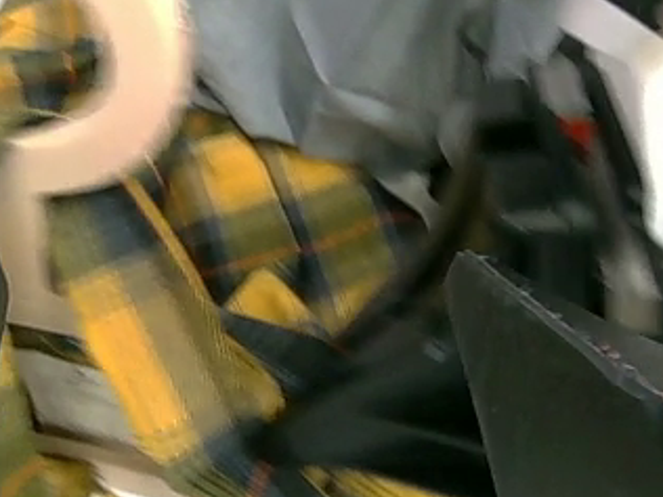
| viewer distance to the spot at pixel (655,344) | 11 centimetres |
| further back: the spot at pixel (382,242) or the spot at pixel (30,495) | The spot at pixel (382,242) |
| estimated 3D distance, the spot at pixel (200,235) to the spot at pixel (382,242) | 13 centimetres |
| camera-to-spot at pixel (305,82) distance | 57 centimetres |
